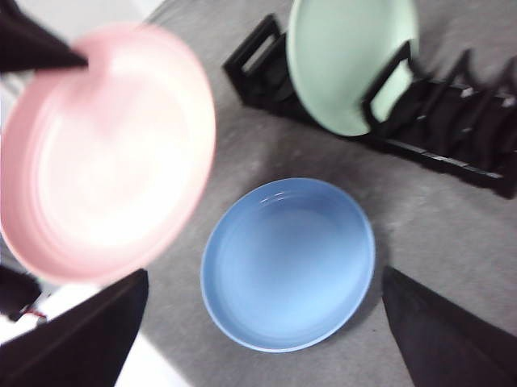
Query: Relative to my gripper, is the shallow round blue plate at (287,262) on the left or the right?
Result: right
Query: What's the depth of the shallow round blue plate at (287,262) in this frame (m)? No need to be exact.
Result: 0.41
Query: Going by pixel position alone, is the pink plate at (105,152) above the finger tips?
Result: yes
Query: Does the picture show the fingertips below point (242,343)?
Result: no
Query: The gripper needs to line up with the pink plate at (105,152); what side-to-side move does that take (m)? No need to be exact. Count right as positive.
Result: -0.13
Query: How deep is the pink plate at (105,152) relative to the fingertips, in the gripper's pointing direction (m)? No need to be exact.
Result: 0.19
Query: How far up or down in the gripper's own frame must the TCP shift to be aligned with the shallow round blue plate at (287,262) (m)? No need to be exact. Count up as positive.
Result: -0.15
